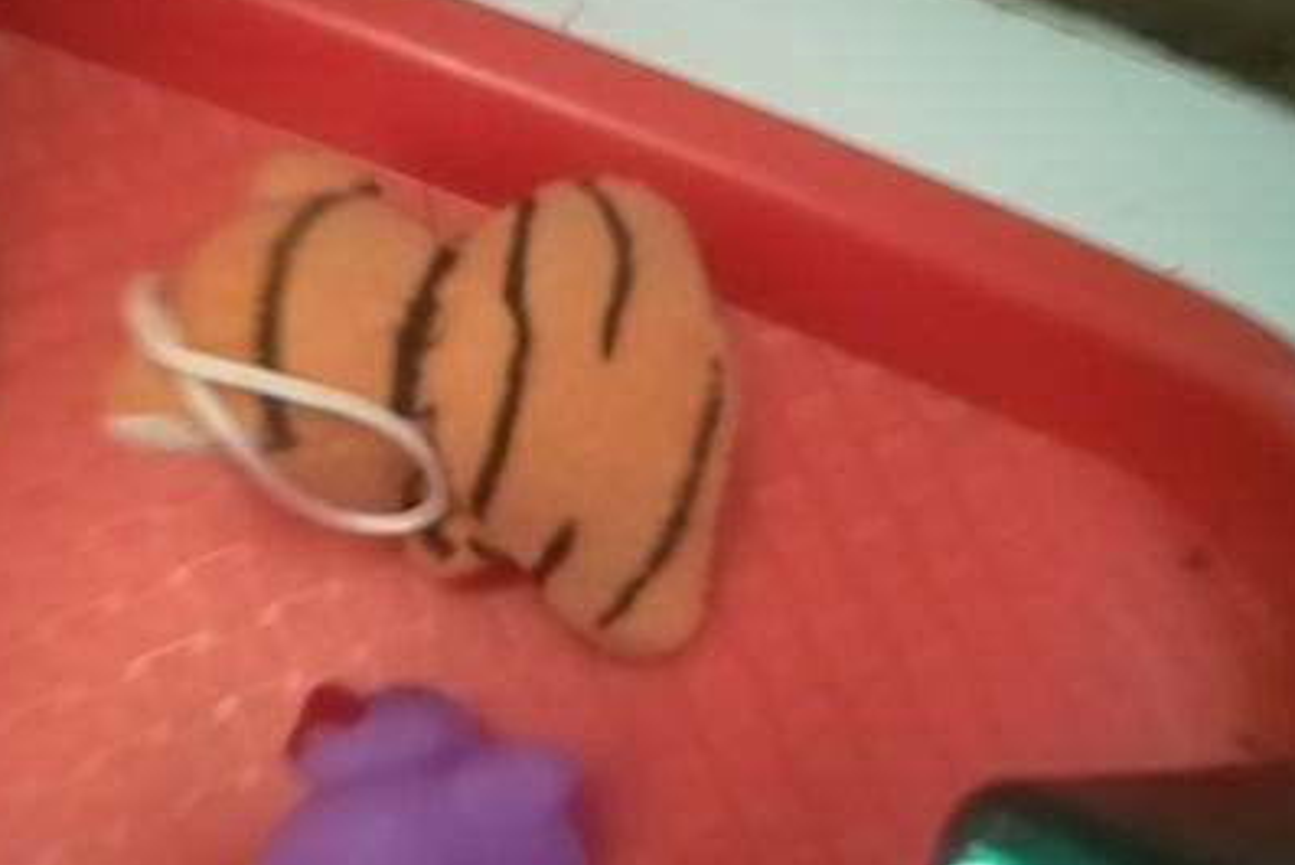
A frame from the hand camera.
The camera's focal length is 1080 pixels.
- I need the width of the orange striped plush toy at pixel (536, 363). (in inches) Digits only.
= 1.4
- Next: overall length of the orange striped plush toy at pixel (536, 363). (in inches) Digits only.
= 2.0
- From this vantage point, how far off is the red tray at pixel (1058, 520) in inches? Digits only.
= 5.1
